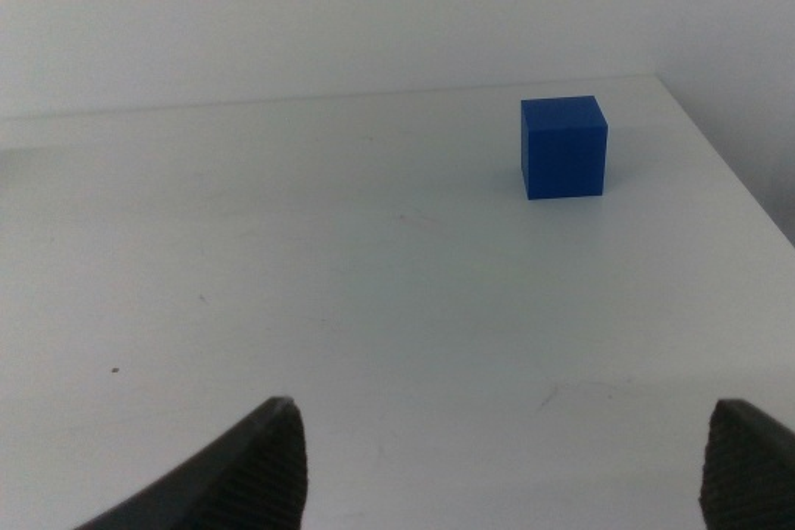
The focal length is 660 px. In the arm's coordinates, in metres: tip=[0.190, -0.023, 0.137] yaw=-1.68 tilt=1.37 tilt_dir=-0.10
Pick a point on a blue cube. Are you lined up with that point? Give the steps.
Blue cube: at (564, 127)
Where the gripper would land if it went straight down: below the image
Error right in the image ≈ 0.049 m
Error up in the image ≈ 0.321 m
Image right, in the arm's axes = (cos(yaw), sin(yaw)) = (cos(-1.68), sin(-1.68)) = (-0.109, -0.994)
Image up, in the arm's axes = (-sin(yaw), cos(yaw)) = (0.994, -0.109)
Move = error right × image right + error up × image up = 0.049 × (-0.109, -0.994) + 0.321 × (0.994, -0.109) = (0.314, -0.084) m
New position = tip + move = (0.190, -0.023) + (0.314, -0.084) = (0.504, -0.107) m
Length of the move = √(0.314² + (-0.084)²) = 0.325 m
Lined up (within 0.02 m)? 0.325 ≥ 0.02, so no
